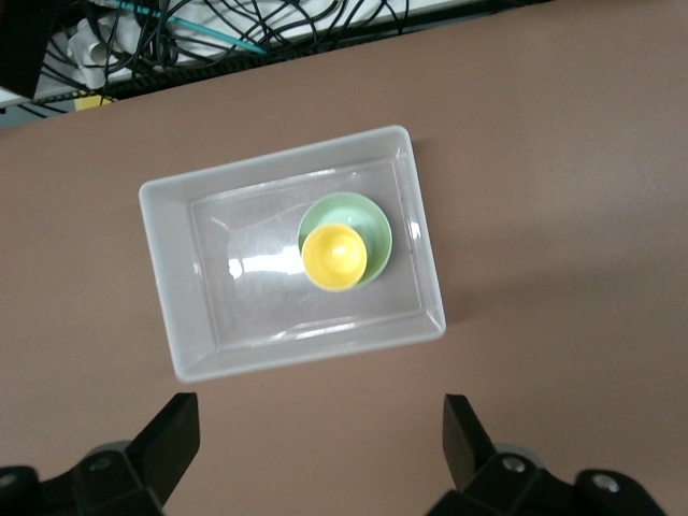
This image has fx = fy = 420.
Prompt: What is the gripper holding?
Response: The gripper isn't holding anything; its black fingers are apart and empty.

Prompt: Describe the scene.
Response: A white rectangular tray sits on a plain brown surface, with a small yellow bowl or cup overlapping a larger pale green one inside it. Two black gripper fingers reach in from the bottom edge. A tangle of mostly black cables, with one teal cable, is visible at the top left.

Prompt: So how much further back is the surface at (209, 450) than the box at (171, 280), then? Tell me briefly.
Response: Just about 83 mm.

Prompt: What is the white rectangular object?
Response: It is a shallow plastic tray with raised sides.

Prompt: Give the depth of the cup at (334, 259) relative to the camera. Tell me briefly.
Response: 487 mm, roughly.

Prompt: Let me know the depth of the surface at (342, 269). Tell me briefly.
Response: 488 mm or so.

